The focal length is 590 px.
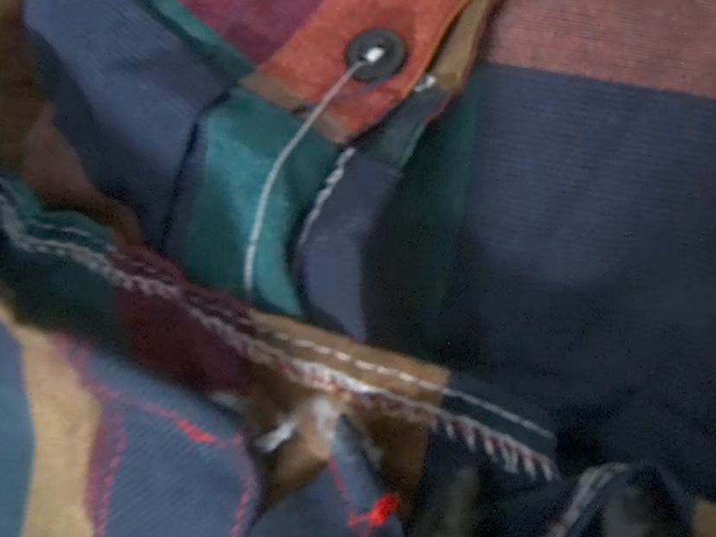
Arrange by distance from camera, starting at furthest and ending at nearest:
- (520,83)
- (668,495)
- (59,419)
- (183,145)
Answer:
1. (59,419)
2. (183,145)
3. (520,83)
4. (668,495)

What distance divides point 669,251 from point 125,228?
0.366 feet

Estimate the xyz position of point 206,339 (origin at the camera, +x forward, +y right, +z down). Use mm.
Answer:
(120, -25, 11)

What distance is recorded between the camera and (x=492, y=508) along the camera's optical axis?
9.5 cm

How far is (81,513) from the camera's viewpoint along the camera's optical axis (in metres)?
0.153

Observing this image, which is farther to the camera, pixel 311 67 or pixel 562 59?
pixel 311 67

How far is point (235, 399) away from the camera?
0.118 meters

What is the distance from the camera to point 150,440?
13.3cm

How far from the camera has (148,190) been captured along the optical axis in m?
0.136

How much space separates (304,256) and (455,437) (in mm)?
40

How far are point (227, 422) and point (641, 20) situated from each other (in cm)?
9.8

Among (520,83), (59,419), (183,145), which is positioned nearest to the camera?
(520,83)

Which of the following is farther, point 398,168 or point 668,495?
point 398,168

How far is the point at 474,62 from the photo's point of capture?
0.359 ft

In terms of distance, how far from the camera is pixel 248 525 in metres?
0.123

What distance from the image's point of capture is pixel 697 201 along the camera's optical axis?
0.291 ft

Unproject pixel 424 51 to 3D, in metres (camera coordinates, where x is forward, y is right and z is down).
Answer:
(0.112, 0.013, -0.039)

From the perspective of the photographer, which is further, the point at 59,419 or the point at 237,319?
the point at 59,419

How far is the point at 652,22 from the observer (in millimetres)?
91

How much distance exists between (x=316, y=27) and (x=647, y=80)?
6.8 centimetres

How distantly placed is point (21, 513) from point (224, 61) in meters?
0.107

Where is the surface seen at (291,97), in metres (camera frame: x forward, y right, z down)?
(0.121, -0.012, -0.032)

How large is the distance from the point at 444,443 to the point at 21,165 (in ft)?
0.471
